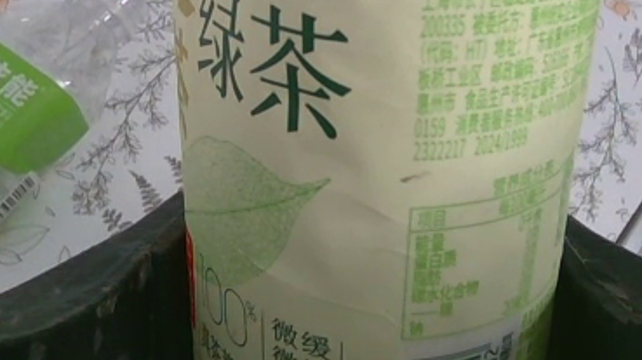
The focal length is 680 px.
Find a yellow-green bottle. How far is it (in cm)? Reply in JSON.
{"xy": [383, 120], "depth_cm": 7.2}
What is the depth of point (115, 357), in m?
0.078
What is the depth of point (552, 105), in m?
0.079
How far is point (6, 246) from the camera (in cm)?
31.4
